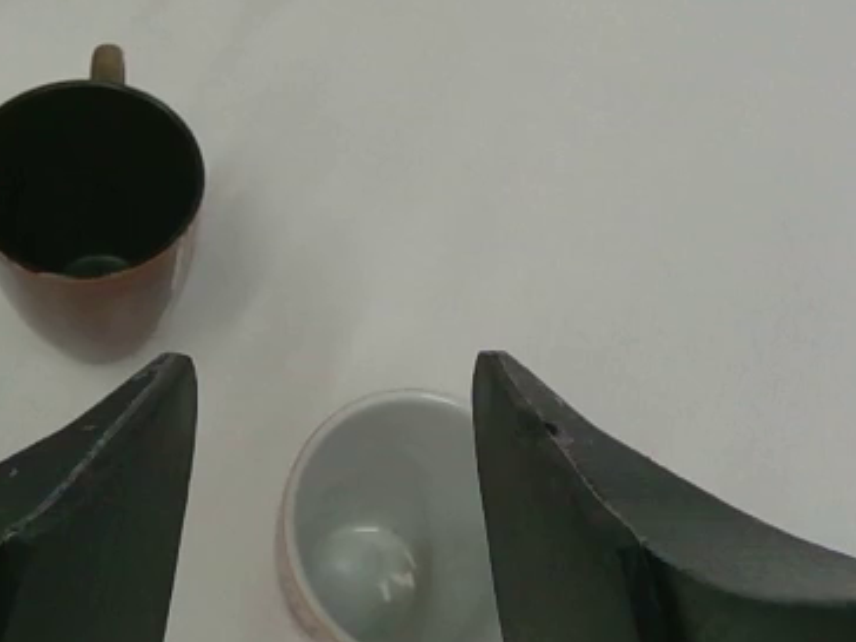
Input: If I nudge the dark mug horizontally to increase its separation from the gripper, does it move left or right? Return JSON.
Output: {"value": "left"}
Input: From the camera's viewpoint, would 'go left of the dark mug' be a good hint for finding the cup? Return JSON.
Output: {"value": "no"}
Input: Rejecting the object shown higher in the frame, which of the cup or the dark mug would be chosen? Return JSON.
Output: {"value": "the cup"}
